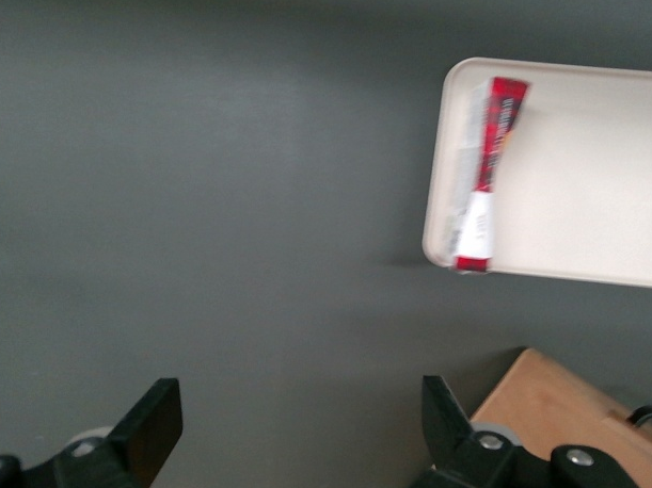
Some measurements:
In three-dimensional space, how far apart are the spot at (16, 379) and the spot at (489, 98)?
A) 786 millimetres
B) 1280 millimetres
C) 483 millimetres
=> A
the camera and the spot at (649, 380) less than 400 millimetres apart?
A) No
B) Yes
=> A
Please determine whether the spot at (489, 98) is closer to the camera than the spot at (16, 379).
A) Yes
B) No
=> A
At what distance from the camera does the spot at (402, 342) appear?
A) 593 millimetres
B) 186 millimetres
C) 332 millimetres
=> A
